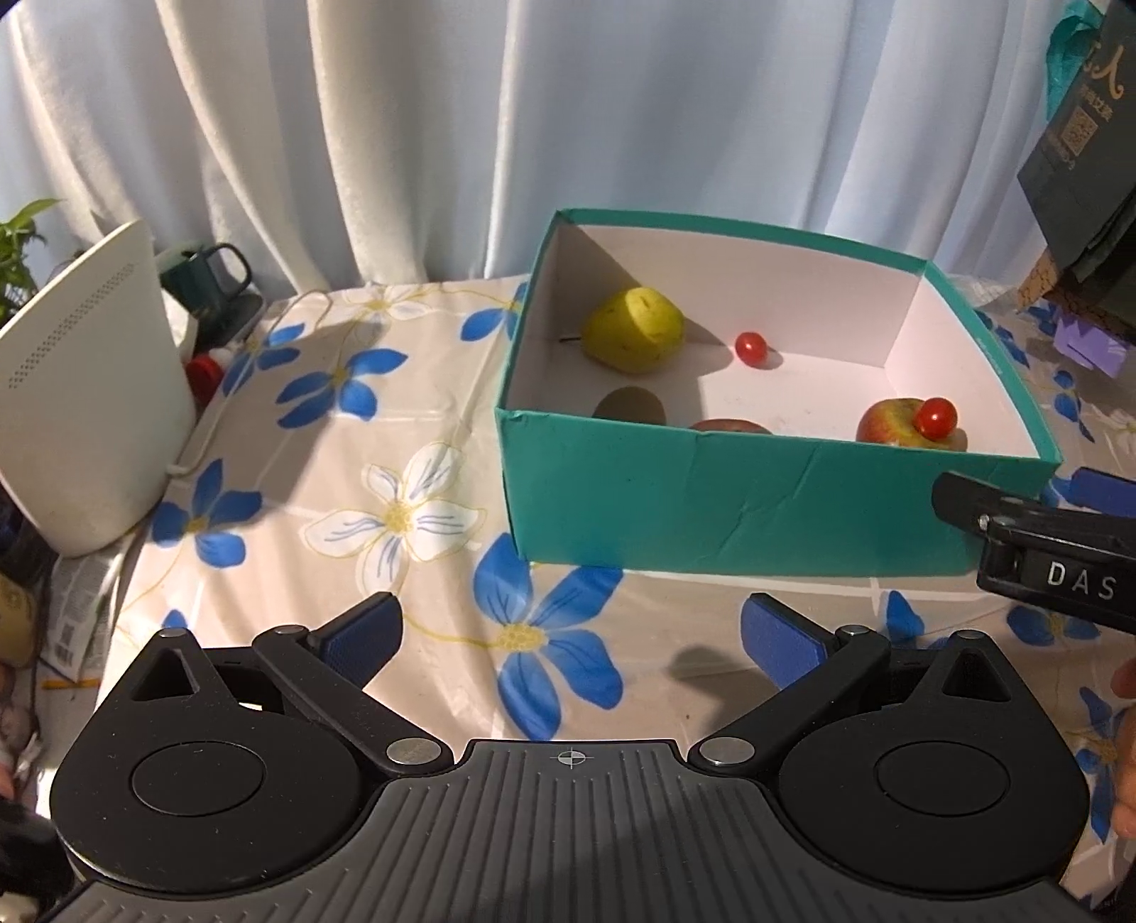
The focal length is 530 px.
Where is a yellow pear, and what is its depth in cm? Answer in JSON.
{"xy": [635, 331], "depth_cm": 33.6}
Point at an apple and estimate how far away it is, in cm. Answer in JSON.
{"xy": [887, 425], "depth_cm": 27.3}
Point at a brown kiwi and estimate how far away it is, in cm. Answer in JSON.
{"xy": [629, 405], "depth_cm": 31.0}
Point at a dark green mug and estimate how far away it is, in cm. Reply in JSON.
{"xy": [212, 283], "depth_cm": 41.5}
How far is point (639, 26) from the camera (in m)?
0.303
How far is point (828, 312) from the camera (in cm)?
36.1
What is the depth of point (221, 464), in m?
0.327
